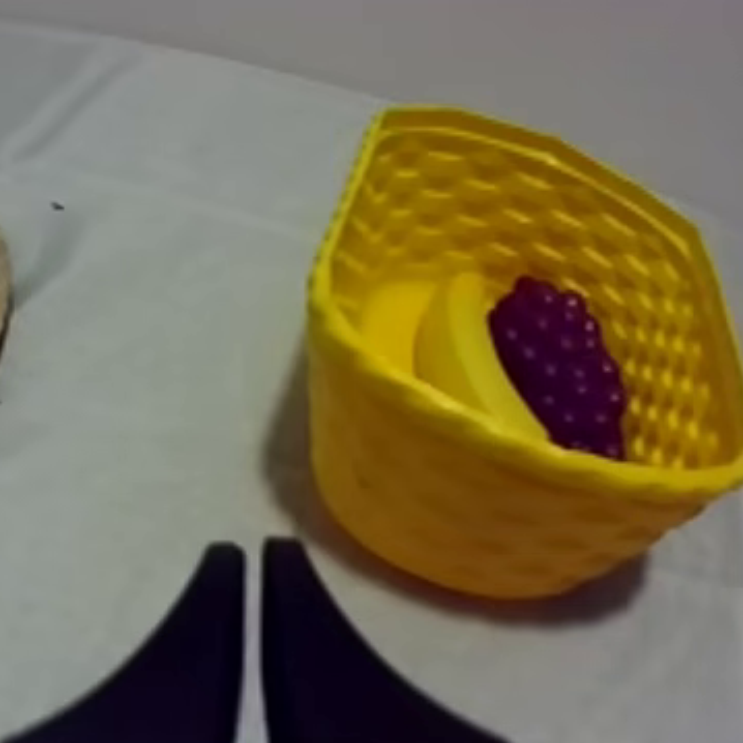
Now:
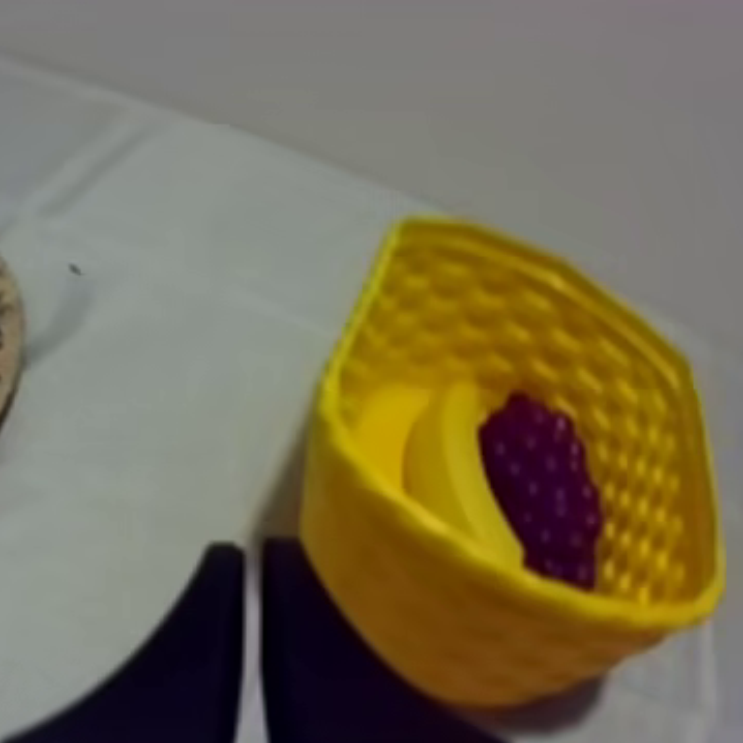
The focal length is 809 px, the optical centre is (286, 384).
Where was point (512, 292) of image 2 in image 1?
[506, 176]
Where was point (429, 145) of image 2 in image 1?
[407, 46]
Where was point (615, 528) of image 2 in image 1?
[641, 404]
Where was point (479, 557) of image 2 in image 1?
[498, 434]
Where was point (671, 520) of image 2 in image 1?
[698, 388]
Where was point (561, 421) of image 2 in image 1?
[572, 299]
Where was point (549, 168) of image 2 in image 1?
[532, 56]
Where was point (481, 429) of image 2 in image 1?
[490, 316]
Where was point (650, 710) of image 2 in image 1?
[698, 592]
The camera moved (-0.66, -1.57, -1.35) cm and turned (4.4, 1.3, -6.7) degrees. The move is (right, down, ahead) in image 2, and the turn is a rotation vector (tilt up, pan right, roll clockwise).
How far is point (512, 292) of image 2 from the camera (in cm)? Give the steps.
In image 1: (506, 176)
Lens distortion: too large to triangulate
Depth ≈ 42.2 cm
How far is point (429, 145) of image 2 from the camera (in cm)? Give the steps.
In image 1: (407, 46)
Lens distortion: too large to triangulate
Depth ≈ 63.1 cm
